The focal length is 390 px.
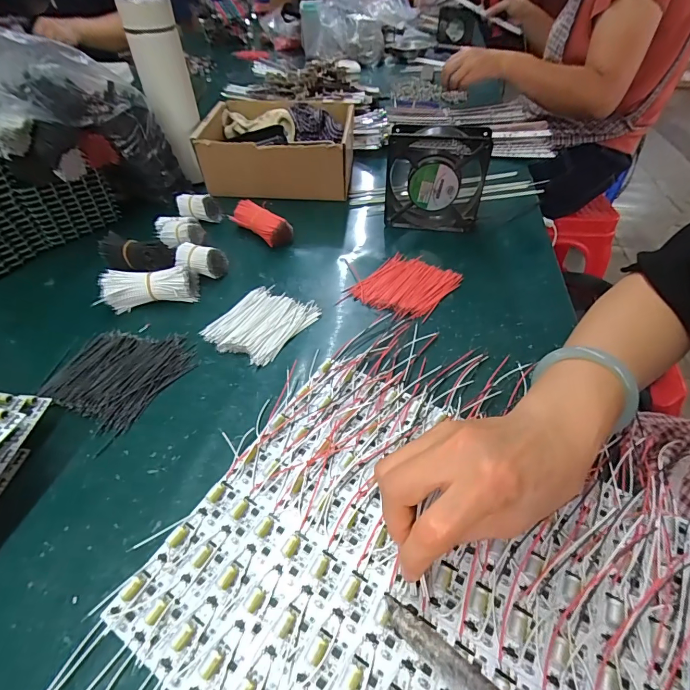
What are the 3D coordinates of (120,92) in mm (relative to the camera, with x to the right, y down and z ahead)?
(-270, -303, 469)

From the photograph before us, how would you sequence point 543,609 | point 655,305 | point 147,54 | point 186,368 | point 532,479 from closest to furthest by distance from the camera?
1. point 532,479
2. point 543,609
3. point 655,305
4. point 186,368
5. point 147,54

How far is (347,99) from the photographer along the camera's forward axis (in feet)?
2.67

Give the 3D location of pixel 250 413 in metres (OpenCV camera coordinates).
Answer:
(-0.080, 0.058, 0.333)

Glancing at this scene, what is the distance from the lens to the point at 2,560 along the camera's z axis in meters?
0.25

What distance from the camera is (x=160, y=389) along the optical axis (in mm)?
347

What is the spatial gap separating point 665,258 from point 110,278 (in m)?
0.52

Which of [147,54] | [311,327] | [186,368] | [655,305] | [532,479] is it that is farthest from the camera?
[147,54]

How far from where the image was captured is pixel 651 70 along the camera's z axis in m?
0.77

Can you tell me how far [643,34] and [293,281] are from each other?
2.679 ft

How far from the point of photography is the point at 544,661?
213 millimetres

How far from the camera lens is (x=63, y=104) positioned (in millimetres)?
431

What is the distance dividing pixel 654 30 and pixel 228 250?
863mm

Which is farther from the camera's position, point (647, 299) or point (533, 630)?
point (647, 299)

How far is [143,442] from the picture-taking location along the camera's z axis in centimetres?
31.3

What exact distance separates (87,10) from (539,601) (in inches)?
65.40

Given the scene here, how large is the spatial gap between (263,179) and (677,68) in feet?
2.86

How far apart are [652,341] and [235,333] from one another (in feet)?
1.17

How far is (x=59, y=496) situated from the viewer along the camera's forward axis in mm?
283

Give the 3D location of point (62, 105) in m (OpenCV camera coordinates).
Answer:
(-0.312, -0.264, 0.430)

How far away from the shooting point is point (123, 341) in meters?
0.38

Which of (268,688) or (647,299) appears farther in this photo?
(647,299)

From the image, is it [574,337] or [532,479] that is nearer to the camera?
[532,479]
